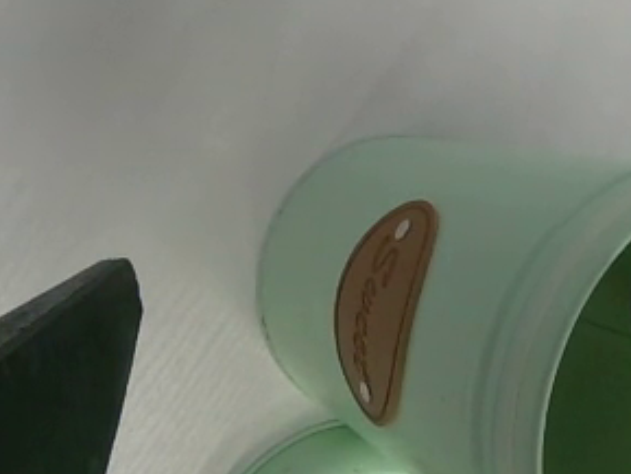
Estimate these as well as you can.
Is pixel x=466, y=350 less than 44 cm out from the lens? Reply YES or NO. YES
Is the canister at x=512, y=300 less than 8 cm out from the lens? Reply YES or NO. NO
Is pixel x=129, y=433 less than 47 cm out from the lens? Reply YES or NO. YES
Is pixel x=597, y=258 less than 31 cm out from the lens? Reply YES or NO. YES
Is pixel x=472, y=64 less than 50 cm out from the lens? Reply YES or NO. YES
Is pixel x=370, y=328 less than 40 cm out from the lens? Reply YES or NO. YES
